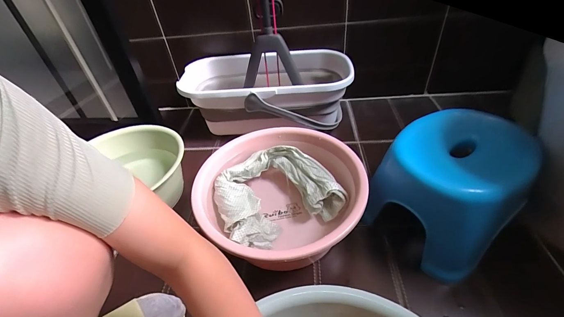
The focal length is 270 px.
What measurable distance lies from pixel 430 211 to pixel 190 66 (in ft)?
2.637

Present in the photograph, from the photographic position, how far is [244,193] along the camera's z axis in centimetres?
56.3

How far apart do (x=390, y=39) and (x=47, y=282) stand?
97.0 cm

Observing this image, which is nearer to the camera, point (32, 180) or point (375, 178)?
point (32, 180)

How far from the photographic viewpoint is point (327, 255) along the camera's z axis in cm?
56.2

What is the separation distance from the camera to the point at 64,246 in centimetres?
20.1

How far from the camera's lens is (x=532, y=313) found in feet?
1.579

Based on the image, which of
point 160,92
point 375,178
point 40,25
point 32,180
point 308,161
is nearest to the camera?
point 32,180

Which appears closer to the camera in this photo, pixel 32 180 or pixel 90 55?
pixel 32 180

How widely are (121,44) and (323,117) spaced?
0.600 m

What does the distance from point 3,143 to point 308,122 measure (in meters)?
0.694

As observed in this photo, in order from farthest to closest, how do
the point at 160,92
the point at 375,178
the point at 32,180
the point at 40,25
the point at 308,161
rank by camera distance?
the point at 160,92 → the point at 40,25 → the point at 308,161 → the point at 375,178 → the point at 32,180

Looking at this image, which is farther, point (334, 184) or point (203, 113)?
point (203, 113)

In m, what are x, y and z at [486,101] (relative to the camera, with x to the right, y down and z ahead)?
(0.751, -0.210, 0.992)

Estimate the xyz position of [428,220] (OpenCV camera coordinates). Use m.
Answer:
(0.260, 0.111, 0.478)

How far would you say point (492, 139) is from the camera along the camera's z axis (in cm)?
50.0

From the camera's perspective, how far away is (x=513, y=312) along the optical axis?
495 millimetres

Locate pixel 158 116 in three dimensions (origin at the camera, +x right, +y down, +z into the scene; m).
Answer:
(-0.402, -0.138, 0.877)

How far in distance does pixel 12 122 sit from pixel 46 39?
0.820 m

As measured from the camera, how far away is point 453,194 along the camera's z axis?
44.1 cm

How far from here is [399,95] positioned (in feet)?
3.281

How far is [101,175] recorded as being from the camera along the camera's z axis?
218mm

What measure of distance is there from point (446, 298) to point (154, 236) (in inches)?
22.29
